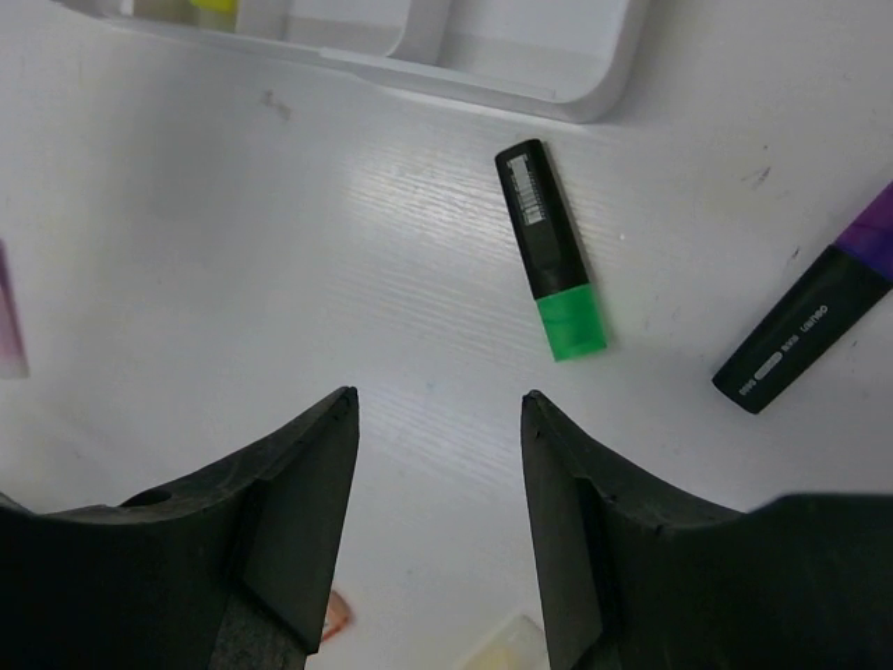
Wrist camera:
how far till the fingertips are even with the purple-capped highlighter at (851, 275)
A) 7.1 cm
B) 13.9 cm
A
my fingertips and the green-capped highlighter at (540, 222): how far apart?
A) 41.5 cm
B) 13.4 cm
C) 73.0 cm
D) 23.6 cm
B
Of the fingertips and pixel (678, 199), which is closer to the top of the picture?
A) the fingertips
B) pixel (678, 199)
B
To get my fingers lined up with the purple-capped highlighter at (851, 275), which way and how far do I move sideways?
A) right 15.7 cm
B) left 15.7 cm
A
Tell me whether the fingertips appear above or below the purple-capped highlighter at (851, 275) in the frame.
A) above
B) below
B
